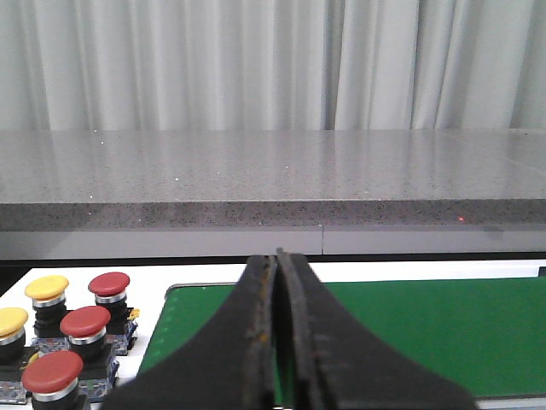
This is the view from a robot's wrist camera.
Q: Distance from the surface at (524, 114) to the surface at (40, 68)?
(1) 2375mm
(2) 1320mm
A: 2
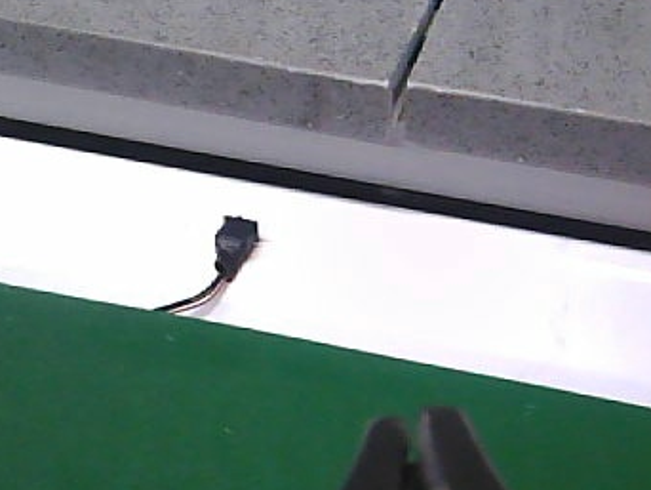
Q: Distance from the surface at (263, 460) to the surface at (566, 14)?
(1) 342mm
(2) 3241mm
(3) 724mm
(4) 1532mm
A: 1
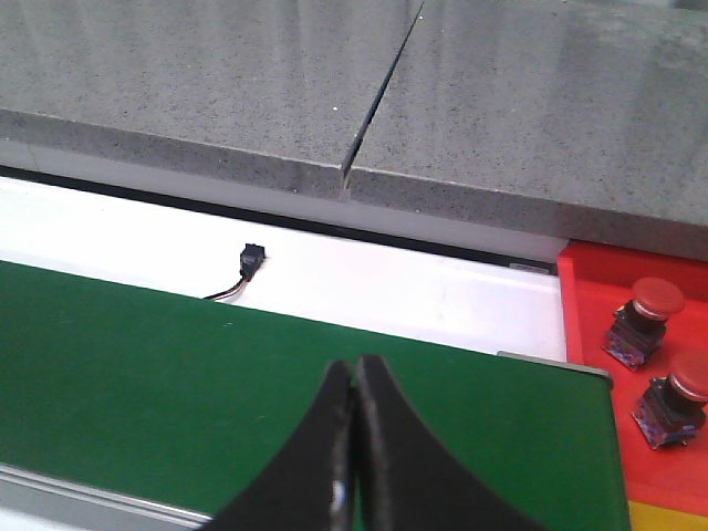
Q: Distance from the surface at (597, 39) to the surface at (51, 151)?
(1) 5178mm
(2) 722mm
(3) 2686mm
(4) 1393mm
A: 2
